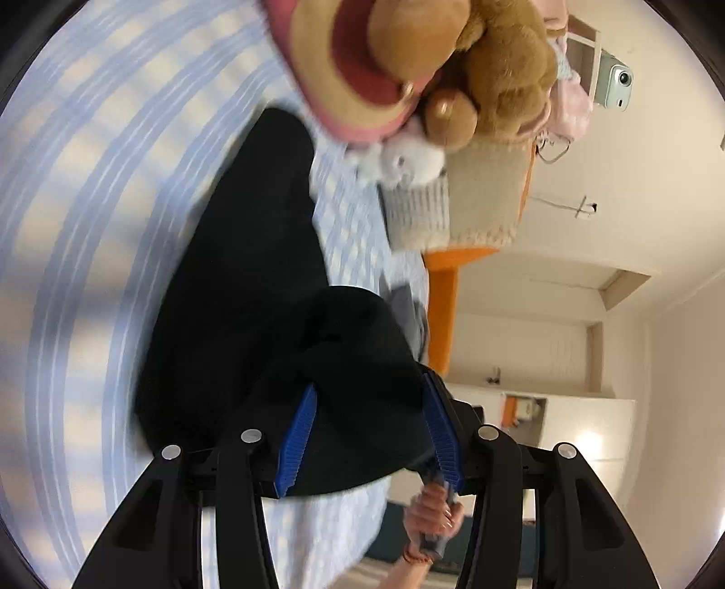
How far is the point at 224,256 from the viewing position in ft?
0.65

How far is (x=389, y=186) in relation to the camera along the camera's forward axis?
0.51 meters

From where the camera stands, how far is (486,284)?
2.42m

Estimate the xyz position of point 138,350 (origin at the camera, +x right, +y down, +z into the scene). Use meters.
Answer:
(-0.152, 0.026, 0.141)

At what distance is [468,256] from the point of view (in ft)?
3.37

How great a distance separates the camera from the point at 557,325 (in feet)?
7.53

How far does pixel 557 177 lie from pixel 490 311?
1.87 m

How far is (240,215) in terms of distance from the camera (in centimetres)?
20.8

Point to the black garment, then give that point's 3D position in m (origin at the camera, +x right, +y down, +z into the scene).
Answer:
[253, 290], at (-0.097, -0.018, 0.231)

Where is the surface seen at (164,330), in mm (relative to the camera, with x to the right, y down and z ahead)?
(-135, 12, 154)

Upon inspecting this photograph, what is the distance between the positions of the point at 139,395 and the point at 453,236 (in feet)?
2.13

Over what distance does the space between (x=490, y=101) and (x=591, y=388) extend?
2.77 metres

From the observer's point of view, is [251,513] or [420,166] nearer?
[251,513]

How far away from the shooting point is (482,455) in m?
0.06

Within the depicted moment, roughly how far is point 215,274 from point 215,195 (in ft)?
0.21

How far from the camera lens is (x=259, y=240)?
23.3 cm

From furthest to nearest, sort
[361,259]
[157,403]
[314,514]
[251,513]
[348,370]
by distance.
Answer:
[361,259], [314,514], [157,403], [348,370], [251,513]

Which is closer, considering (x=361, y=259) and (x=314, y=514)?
(x=314, y=514)
